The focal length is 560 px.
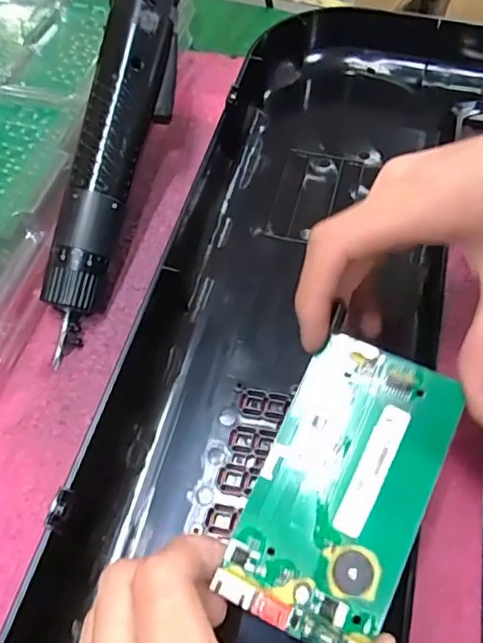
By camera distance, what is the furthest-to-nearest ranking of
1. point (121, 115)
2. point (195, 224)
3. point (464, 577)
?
point (195, 224) → point (121, 115) → point (464, 577)

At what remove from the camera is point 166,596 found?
0.166m

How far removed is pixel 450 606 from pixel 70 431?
0.190 meters

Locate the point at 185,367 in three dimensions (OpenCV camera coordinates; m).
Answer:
(-0.029, 0.024, 0.294)

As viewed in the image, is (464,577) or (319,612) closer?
(319,612)

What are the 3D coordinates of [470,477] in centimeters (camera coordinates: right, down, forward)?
(10.9, 7.4, 26.6)

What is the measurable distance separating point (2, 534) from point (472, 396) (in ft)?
0.696

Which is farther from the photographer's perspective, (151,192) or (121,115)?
(151,192)

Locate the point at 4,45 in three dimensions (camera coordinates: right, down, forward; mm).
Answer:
(-170, -198, 405)

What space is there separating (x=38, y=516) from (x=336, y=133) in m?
0.302

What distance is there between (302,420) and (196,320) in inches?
4.25

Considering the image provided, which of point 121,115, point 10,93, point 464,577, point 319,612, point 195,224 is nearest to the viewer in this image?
point 319,612

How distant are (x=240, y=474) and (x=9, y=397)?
0.413 ft

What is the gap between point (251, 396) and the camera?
283mm

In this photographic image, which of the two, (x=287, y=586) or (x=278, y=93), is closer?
(x=287, y=586)

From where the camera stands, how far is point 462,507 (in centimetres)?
26.0

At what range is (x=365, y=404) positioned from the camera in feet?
0.718

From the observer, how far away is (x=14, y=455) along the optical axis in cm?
27.7

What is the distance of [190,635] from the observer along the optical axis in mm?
156

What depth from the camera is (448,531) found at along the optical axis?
0.255m

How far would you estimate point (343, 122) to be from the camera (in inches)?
15.54

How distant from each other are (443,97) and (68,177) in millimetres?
259

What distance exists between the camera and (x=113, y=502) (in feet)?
0.849
